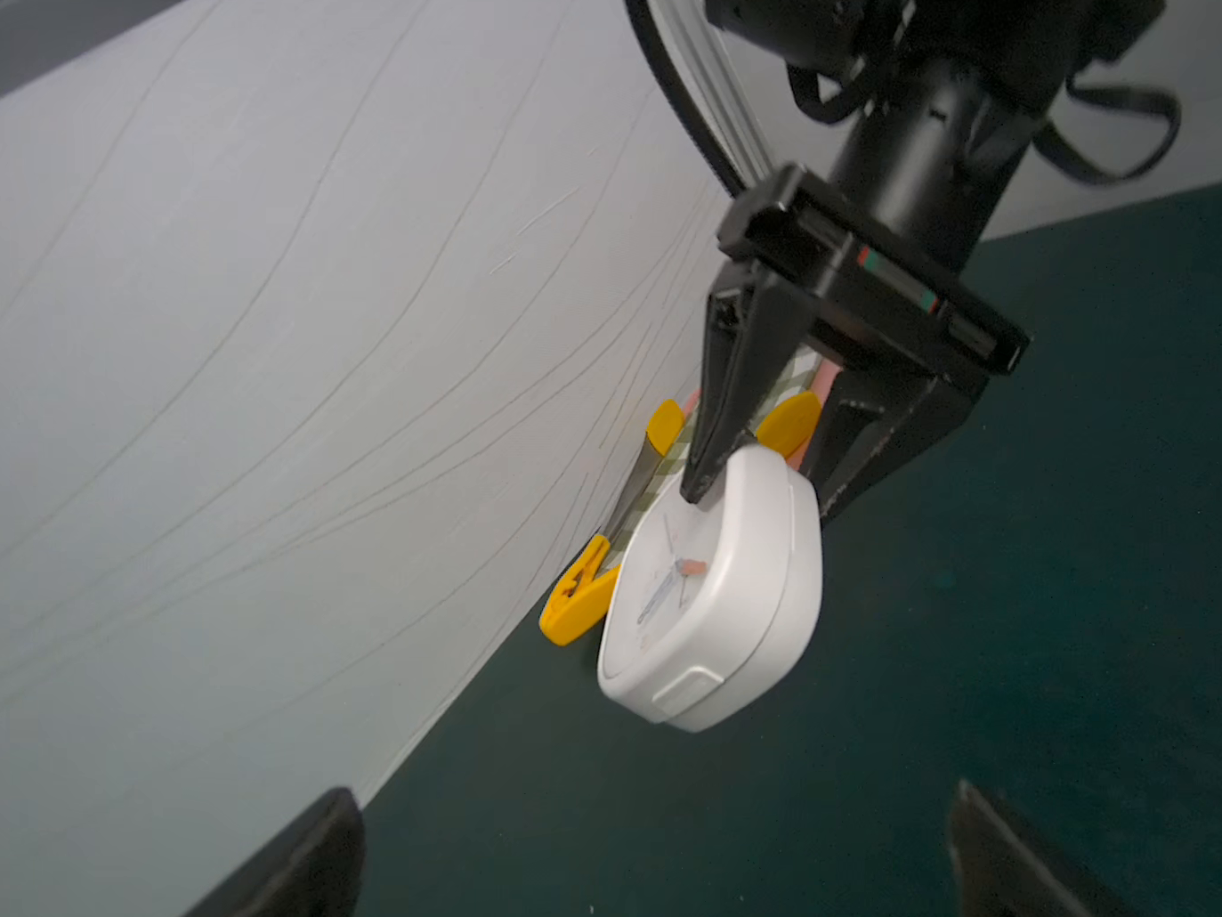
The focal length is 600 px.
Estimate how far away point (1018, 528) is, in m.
0.344
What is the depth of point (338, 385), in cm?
53.3
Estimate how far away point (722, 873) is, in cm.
30.3
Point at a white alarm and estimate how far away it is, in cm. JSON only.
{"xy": [715, 602], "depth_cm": 15.2}
